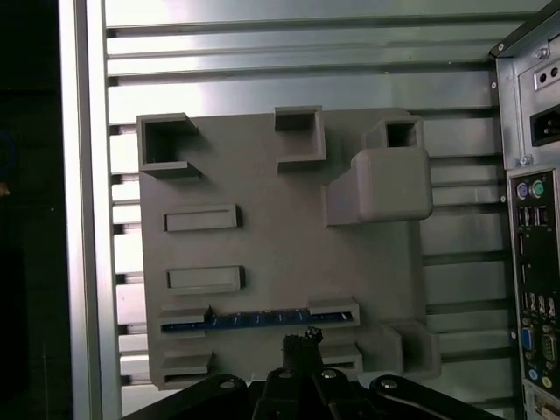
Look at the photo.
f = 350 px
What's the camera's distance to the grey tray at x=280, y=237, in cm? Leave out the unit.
26.9
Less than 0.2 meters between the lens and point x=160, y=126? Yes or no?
no
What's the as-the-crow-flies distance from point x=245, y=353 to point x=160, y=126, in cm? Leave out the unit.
18.0
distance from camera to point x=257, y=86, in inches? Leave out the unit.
11.0
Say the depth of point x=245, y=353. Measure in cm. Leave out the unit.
26.6
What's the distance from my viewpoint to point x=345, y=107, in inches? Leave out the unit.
11.0
